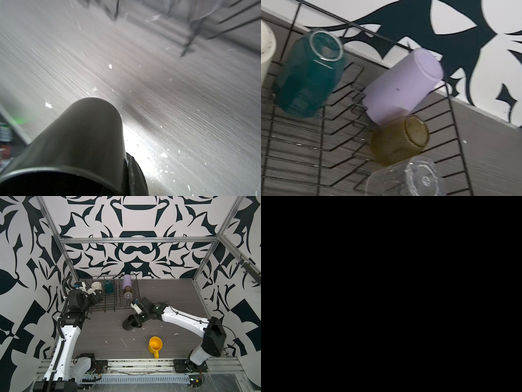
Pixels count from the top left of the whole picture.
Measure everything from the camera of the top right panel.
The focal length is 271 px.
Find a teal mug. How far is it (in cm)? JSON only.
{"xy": [309, 74], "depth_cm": 34.4}
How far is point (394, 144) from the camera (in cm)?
40.8
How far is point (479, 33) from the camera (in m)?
0.594
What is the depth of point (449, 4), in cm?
54.1
